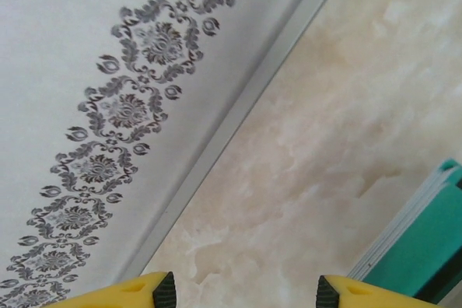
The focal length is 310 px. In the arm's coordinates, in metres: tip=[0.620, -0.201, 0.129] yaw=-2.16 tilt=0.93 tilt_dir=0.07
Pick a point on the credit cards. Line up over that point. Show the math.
Credit cards: at (436, 244)
Spot straight below the gripper: (368, 270)
Error right in the image ≈ 0.045 m
Error up in the image ≈ 0.013 m
Image right, in the arm's axes = (cos(yaw), sin(yaw)) = (cos(-2.16), sin(-2.16)) = (-0.556, -0.831)
Image up, in the arm's axes = (-sin(yaw), cos(yaw)) = (0.831, -0.556)
Move = error right × image right + error up × image up = 0.045 × (-0.556, -0.831) + 0.013 × (0.831, -0.556) = (-0.014, -0.045) m
Goal = tip + move = (0.620, -0.201) + (-0.014, -0.045) = (0.606, -0.246) m
Length of the move = √((-0.014)² + (-0.045)²) = 0.047 m
Lined up to begin with (within 0.02 m)? 0.047 ≥ 0.02, so no
